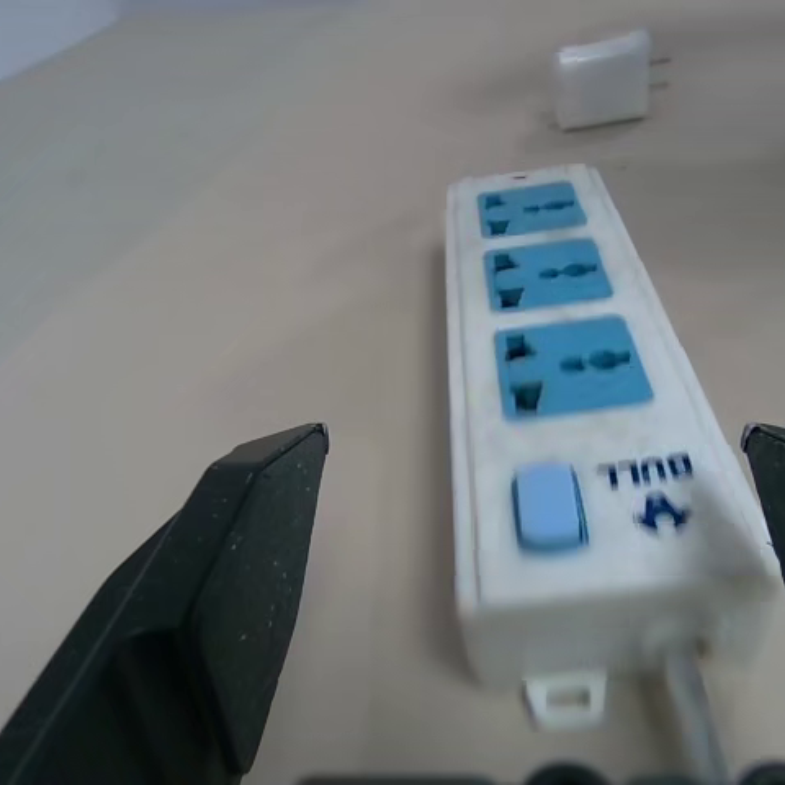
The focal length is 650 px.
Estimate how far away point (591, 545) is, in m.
0.114
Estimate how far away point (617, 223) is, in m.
0.197
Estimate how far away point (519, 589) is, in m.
0.110
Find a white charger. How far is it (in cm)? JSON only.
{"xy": [605, 82], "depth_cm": 31.4}
